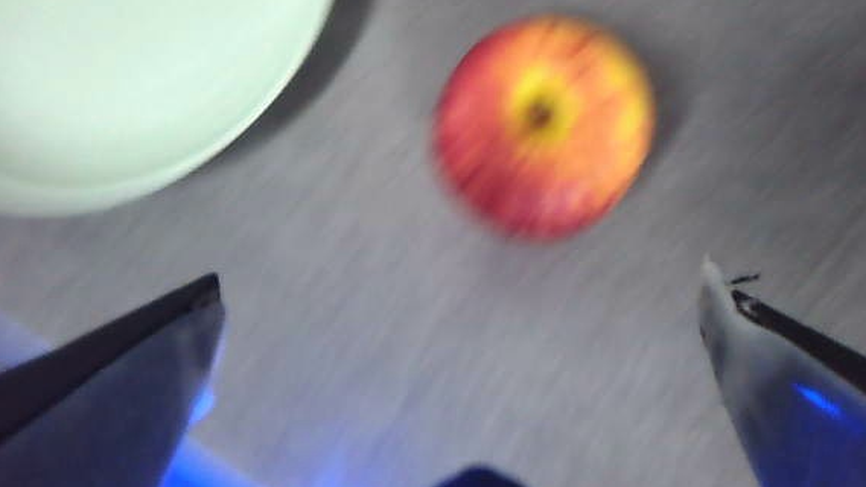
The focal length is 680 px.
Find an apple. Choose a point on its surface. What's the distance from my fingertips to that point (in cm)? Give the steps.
Where the fingertips would meet: at (468, 294), depth ≈ 13.4 cm
Apple: at (545, 111), depth ≈ 21.3 cm
Ahead = object depth − fingertip depth = 21.3 − 13.4 = 7.9 cm
Right of the fingertips ≈ 2.4 cm
Down from the fingertips ≈ -4.2 cm
Distance = √(ahead² + right² + down²) = √(7.9² + 2.4² + (-4.2)²) = 9.3 cm
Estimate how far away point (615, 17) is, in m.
0.28
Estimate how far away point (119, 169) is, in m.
0.27
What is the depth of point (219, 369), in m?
0.10
